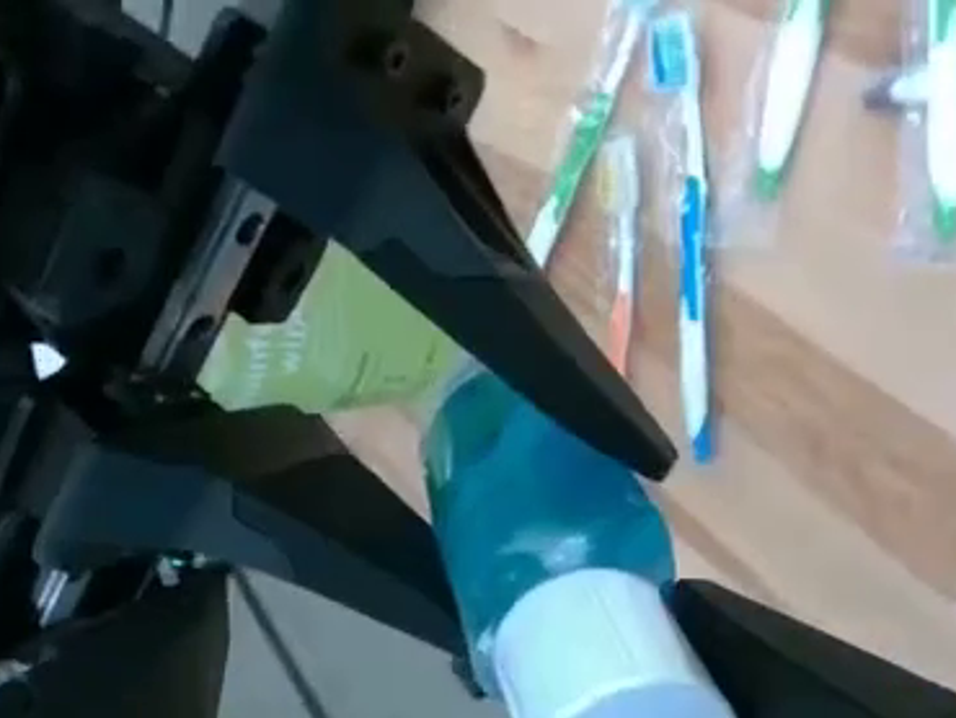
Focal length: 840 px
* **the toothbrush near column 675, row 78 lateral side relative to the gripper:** Right.
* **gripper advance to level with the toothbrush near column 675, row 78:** 0.280 m.
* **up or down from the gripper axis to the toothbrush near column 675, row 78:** Up.
